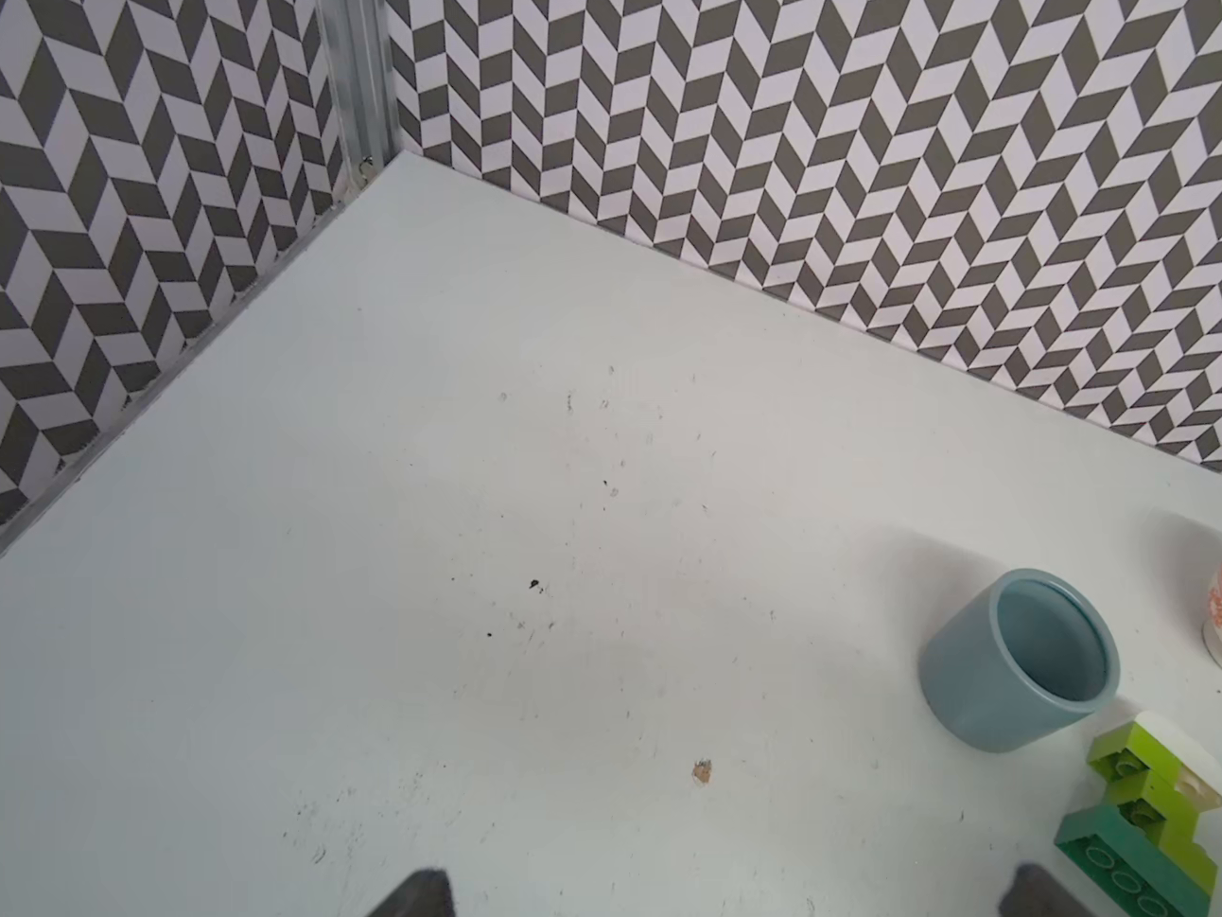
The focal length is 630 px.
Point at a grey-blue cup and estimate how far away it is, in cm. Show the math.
Pixel: (1003, 695)
Endpoints: (946, 727), (1093, 607)
Apparent span = √((1093 - 946)² + (727 - 607)²) = 190 px
Actual span ≈ 10.0 cm
Distance = focal length × actual span / apparent span = 630 × 10.0 / 190 = 33.2 cm
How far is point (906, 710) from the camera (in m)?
0.37
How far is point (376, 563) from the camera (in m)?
0.33
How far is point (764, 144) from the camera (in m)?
0.48
